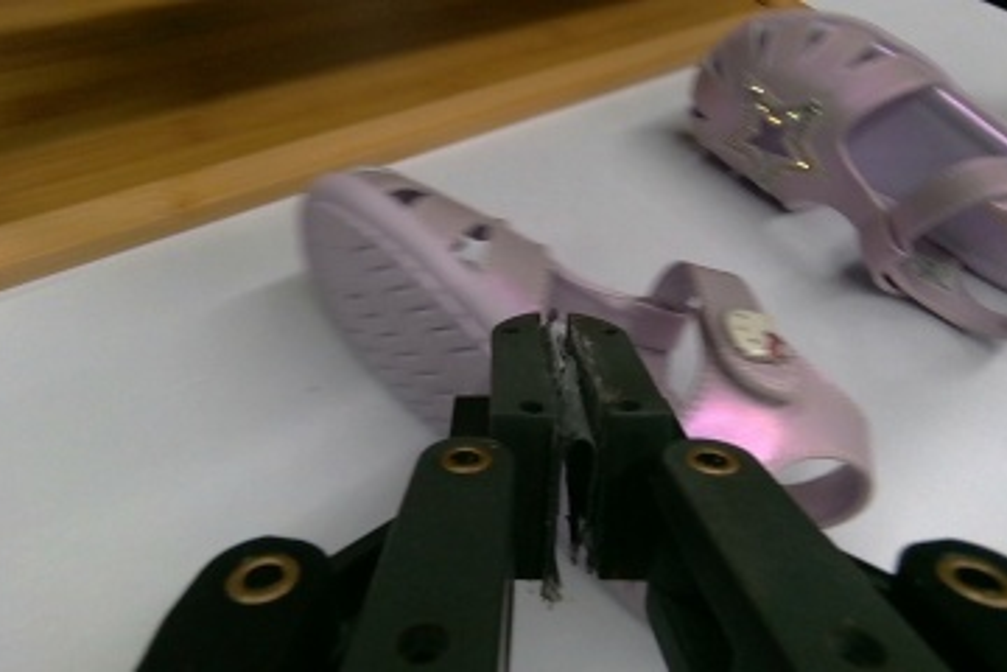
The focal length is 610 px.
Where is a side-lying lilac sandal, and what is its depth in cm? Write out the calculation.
Position in the image: (832, 116)
Endpoints: (862, 241), (962, 92)
Span in pixels = √((962 − 862)² + (241 − 92)²) = 179 px
Real span ≈ 6.7 cm
Depth = focal length × real span ÷ span in pixels = 610 × 6.7 ÷ 179 = 22.8 cm
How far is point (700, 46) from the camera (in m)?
0.337
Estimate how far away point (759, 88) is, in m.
0.243
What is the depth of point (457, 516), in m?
0.063
